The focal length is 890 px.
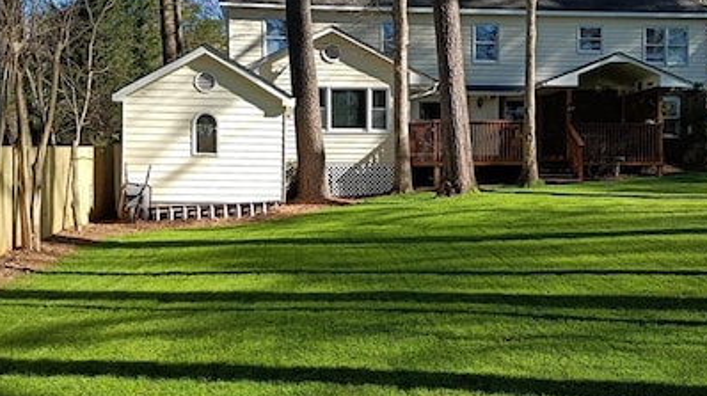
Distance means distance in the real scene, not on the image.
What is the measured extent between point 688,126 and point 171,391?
24332 mm

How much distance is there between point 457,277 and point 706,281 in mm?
2474

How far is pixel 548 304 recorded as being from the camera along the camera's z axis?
7.68 m

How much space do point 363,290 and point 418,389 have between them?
11.5 feet

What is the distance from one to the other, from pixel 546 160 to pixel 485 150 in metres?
2.24

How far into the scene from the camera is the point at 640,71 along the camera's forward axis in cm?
2437

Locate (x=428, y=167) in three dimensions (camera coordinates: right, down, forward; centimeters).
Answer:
(213, -85, 2494)

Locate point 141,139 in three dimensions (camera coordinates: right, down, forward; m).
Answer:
(-4.56, -1.27, 19.59)

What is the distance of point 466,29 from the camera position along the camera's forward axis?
2710cm

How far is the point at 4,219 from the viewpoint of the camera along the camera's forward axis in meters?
11.9

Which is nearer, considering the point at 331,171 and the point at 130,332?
the point at 130,332

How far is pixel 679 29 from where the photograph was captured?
2731cm

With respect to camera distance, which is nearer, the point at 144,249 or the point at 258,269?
the point at 258,269

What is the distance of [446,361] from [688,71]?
78.7 feet

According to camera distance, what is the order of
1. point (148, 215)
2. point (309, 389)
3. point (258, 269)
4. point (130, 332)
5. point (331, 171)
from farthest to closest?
1. point (331, 171)
2. point (148, 215)
3. point (258, 269)
4. point (130, 332)
5. point (309, 389)

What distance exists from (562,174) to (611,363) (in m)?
19.4

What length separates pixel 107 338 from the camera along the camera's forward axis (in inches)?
276

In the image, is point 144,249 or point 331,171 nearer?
point 144,249

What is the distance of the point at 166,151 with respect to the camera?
64.7 ft

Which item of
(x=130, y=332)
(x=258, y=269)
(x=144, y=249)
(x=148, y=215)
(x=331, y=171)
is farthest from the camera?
(x=331, y=171)

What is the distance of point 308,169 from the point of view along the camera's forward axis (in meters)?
20.3

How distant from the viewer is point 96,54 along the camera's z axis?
85.3 feet

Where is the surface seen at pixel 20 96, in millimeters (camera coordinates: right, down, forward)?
(-4228, -1291, 11679)
